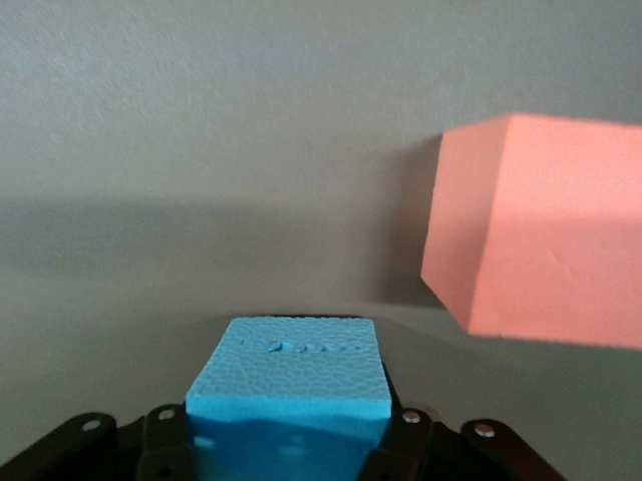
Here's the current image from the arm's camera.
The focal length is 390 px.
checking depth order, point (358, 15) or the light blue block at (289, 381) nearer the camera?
Pretty sure it's the light blue block at (289, 381).
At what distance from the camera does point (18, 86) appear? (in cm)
I'd say 15.3 cm.
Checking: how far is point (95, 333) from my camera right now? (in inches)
It's about 6.8 in away.
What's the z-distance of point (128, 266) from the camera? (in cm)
Looks like 16.8 cm.
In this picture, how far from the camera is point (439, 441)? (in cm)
Its depth is about 11.0 cm.
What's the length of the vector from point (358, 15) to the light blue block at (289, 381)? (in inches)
Around 5.3 in.
